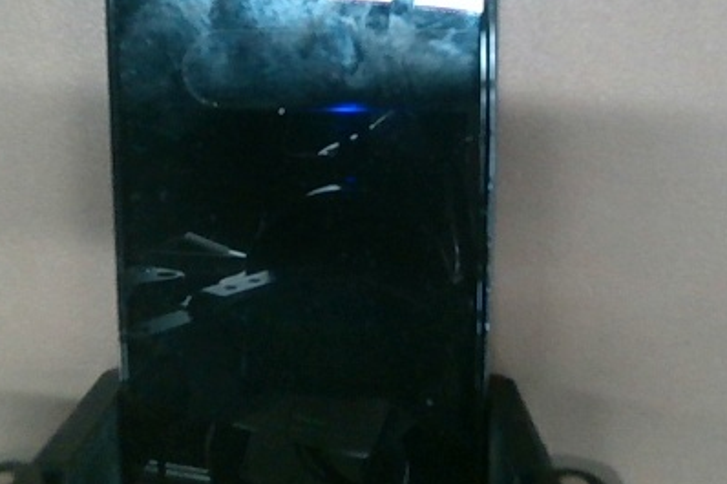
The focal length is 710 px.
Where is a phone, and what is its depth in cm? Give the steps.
Location: (302, 94)
Endpoints: (117, 264), (488, 264)
Size in pixels = 488 - 117 = 371 px
Physical size ≈ 6.8 cm
Depth = focal length × physical size / size in pixels = 710 × 6.8 / 371 = 13.0 cm
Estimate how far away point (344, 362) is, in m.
0.131
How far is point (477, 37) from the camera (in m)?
0.122
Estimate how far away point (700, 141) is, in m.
0.134
